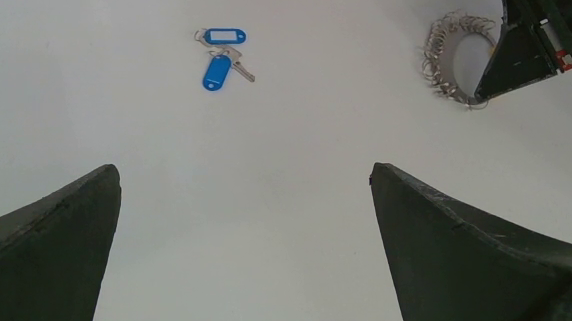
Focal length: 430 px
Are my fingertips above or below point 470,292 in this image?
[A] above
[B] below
[A] above
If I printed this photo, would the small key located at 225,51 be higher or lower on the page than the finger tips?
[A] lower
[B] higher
[B] higher
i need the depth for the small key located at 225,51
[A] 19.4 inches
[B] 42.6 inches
[A] 19.4 inches
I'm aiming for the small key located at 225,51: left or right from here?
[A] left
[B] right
[A] left
